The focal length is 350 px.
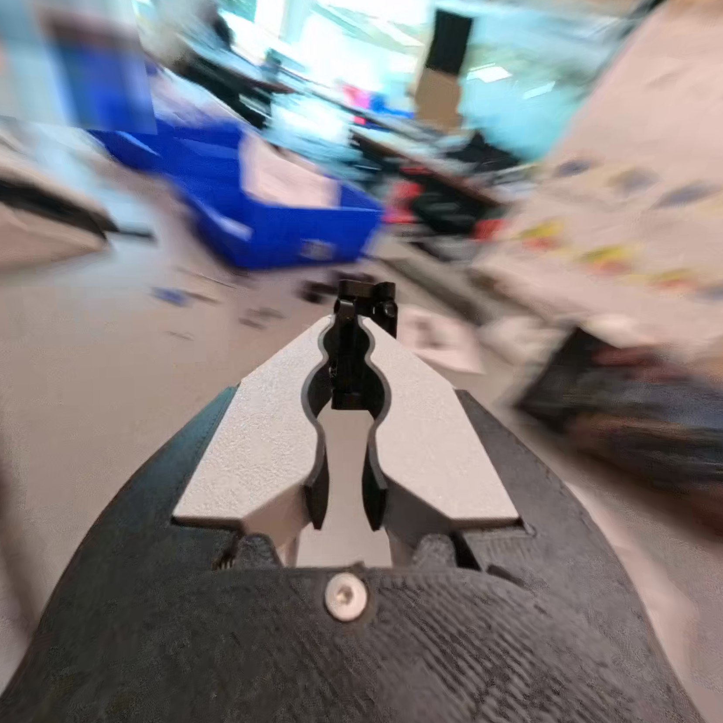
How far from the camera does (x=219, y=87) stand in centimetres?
300.7

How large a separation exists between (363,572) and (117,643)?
33mm

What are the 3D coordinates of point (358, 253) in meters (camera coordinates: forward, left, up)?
(0.639, 0.008, 0.199)

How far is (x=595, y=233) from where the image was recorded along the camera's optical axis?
47.6cm

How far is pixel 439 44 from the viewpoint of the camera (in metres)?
1.65

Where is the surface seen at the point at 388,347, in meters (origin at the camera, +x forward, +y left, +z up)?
(0.112, -0.008, 0.005)

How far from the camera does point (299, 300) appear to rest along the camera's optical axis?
1.614 feet

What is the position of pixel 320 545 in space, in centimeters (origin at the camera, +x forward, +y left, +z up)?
(24.9, 3.0, -12.9)

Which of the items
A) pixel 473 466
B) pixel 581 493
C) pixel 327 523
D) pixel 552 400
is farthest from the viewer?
pixel 552 400

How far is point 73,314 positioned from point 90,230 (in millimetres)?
297

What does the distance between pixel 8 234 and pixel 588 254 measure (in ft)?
1.84

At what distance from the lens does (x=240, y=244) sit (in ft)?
1.51

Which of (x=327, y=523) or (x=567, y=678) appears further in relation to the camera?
(x=327, y=523)

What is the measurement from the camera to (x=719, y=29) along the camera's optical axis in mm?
467

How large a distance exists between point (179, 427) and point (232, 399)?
230 millimetres

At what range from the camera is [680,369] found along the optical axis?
0.34m

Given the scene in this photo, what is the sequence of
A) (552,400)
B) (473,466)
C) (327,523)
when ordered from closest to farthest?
(473,466) → (327,523) → (552,400)

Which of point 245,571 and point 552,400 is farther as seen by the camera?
point 552,400

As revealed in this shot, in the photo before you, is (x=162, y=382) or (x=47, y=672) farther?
(x=162, y=382)

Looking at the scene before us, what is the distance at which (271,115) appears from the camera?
2988 millimetres

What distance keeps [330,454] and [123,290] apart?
30.0cm

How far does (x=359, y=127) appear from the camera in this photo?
213.6cm

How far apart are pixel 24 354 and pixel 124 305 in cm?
10.2
